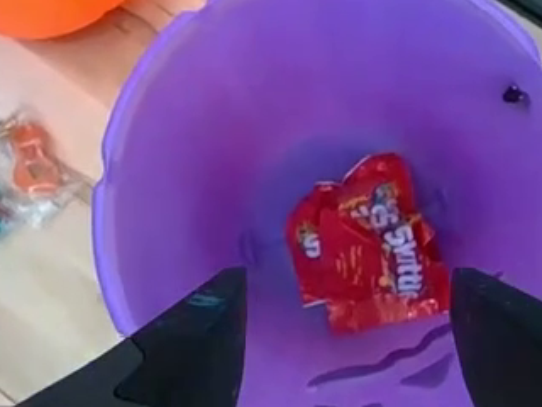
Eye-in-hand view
Prompt: Nearer to camera: the surface at (539, 289), or the surface at (339, 375)? Reply in plain English.
Response: The surface at (539, 289) is nearer.

Prompt: Give me the range from the camera to the surface at (199, 5). Reply in plain English.
Response: 341 millimetres, roughly.

Prompt: Out of the surface at (31, 128) and the surface at (441, 253), which one is the farther away? Reply in plain English.
Response: The surface at (31, 128) is more distant.

